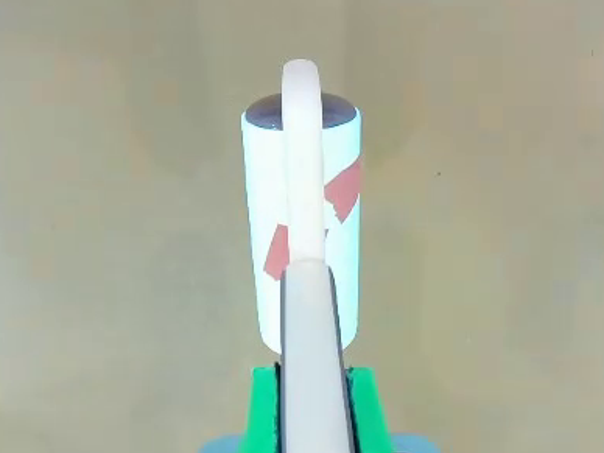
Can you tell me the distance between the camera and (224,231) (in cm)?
38.4

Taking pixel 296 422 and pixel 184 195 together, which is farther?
pixel 184 195

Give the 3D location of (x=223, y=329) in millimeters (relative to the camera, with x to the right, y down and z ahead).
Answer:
(-58, 75, 406)

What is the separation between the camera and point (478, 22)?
329 mm

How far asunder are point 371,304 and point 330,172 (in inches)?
8.94

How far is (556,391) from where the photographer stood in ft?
1.322

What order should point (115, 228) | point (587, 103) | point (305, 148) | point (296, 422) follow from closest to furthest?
point (296, 422) < point (305, 148) < point (587, 103) < point (115, 228)

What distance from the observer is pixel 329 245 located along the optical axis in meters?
0.187

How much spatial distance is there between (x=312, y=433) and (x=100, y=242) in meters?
0.312

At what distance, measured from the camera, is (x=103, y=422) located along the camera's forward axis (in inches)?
17.46

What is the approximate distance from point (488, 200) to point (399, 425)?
19.0cm

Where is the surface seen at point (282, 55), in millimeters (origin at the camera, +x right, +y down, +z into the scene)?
(-13, -108, 346)

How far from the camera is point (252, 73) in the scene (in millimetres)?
351

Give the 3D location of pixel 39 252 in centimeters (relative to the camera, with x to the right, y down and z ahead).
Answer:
(-20.1, 1.8, 40.1)

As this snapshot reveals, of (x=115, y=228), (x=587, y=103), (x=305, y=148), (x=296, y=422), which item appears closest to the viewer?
(x=296, y=422)

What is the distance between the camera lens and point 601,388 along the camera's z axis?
1.316ft

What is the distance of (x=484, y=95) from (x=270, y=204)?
216mm

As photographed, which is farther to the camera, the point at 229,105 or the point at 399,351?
the point at 399,351

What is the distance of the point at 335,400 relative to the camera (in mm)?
130

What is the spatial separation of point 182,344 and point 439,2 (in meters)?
0.300

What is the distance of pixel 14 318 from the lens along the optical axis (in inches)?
16.54

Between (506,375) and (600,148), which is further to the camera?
(506,375)

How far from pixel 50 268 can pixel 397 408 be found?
288 millimetres
